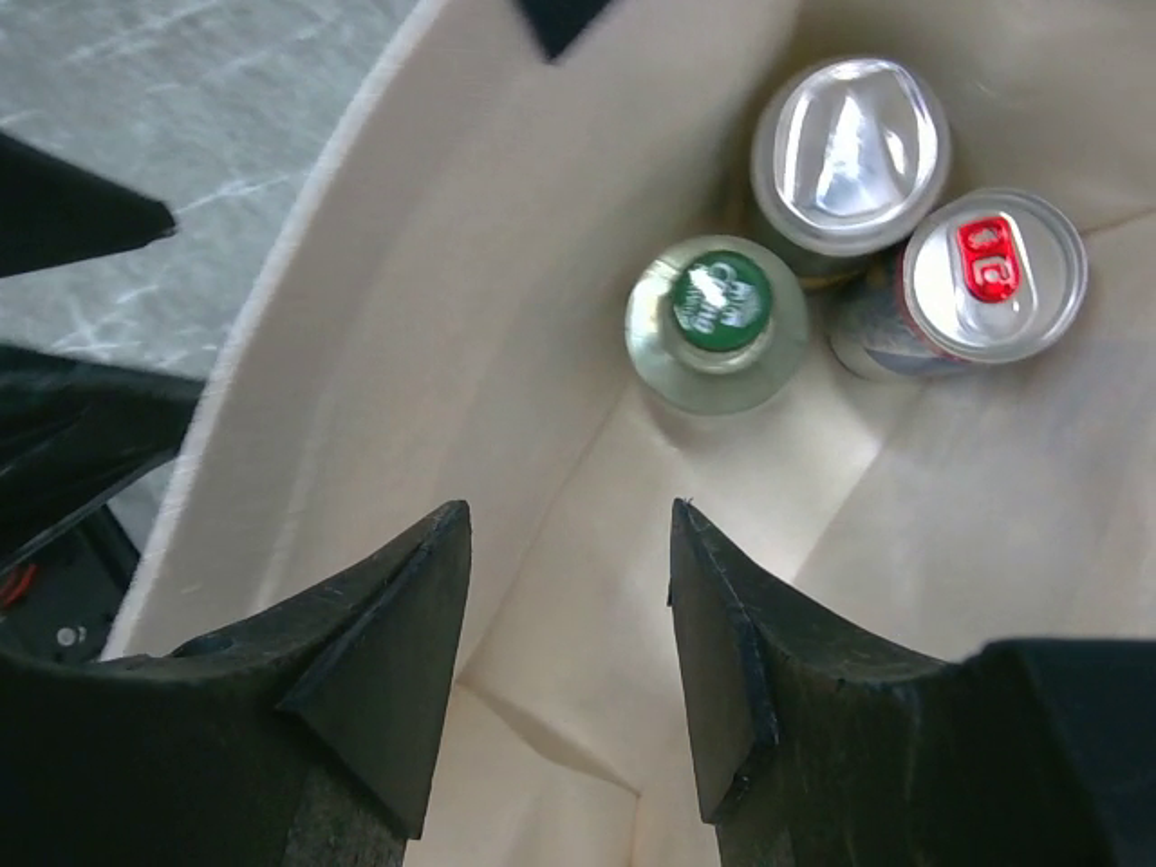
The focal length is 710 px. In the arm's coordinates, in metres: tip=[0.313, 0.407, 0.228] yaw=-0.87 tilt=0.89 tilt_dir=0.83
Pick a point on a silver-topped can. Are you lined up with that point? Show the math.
Silver-topped can: at (848, 145)
Going straight down, the gripper lands at: (650, 469)
Gap right in the image ≈ 0.068 m
Gap up in the image ≈ 0.099 m
Image right, in the arm's axes = (cos(yaw), sin(yaw)) = (cos(-0.87), sin(-0.87)) = (0.645, -0.764)
Image up, in the arm's axes = (-sin(yaw), cos(yaw)) = (0.764, 0.645)
Move = gap right × image right + gap up × image up = 0.068 × (0.645, -0.764) + 0.099 × (0.764, 0.645) = (0.119, 0.012) m
New position = tip + move = (0.313, 0.407) + (0.119, 0.012) = (0.432, 0.419) m
Distance to move = √(0.119² + 0.012²) = 0.120 m
Lined up (within 0.02 m)? 0.120 ≥ 0.02, so no
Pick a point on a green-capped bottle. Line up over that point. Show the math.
Green-capped bottle: at (714, 320)
Going straight down, the gripper lands at: (650, 469)
Gap right in the image ≈ 0.031 m
Gap up in the image ≈ 0.047 m
Image right, in the arm's axes = (cos(yaw), sin(yaw)) = (cos(-0.87), sin(-0.87)) = (0.645, -0.764)
Image up, in the arm's axes = (-sin(yaw), cos(yaw)) = (0.764, 0.645)
Move = gap right × image right + gap up × image up = 0.031 × (0.645, -0.764) + 0.047 × (0.764, 0.645) = (0.056, 0.007) m
New position = tip + move = (0.313, 0.407) + (0.056, 0.007) = (0.369, 0.414) m
Distance to move = √(0.056² + 0.007²) = 0.056 m
Lined up before the move (within 0.02 m)? 0.056 ≥ 0.02, so no
